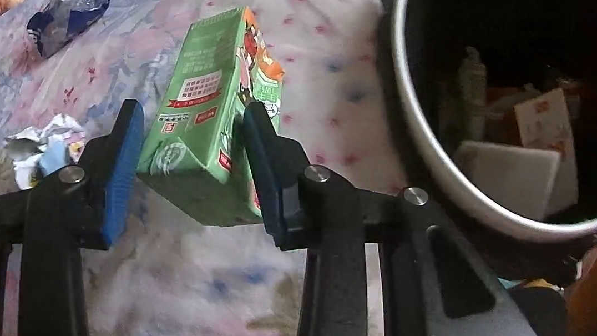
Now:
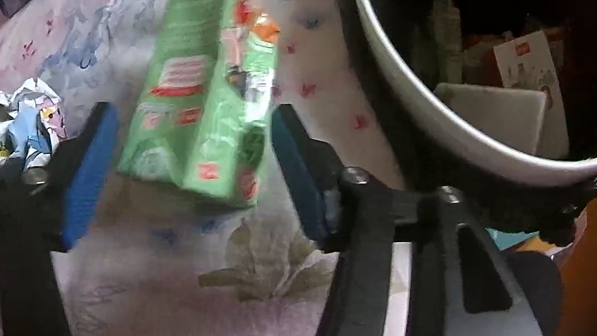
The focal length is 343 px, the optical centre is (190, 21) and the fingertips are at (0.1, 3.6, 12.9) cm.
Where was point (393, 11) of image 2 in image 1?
[426, 69]
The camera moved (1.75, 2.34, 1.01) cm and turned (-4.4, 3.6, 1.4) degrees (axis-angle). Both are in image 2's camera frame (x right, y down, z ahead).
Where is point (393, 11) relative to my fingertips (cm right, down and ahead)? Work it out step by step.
Same point in image 1: (426, 69)
Lens distortion: too large to triangulate
Estimated depth: about 18.1 cm
Right of the camera: about 12.3 cm
Down from the camera: about -0.6 cm
From the fingertips = (right, down, depth) - fingertips = (12.3, -0.6, 18.1) - (0.1, 3.6, 12.9) = (12.2, -4.2, 5.2) cm
Between the fingers? no
